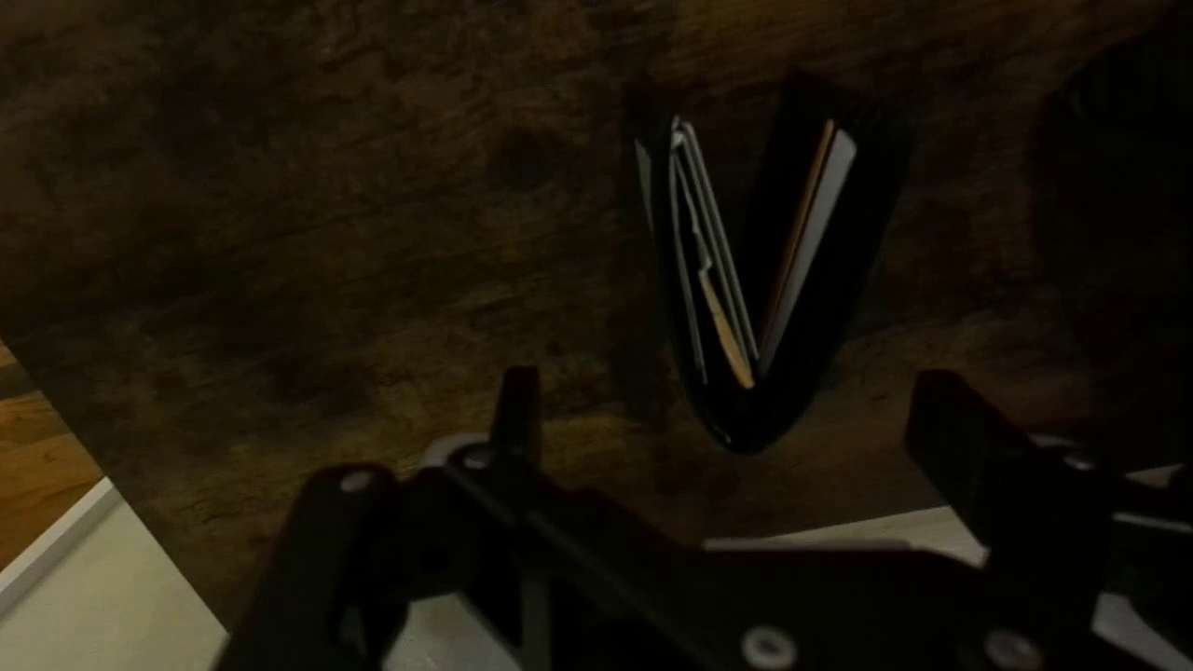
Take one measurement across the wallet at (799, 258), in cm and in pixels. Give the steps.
Actual span: about 6.4 cm
Endpoints: (662, 286), (880, 242)
Apparent span = sqrt((880 - 662)^2 + (286 - 242)^2) = 222 px
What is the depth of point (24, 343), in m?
0.339
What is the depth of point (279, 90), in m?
0.273
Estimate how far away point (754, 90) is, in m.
0.260
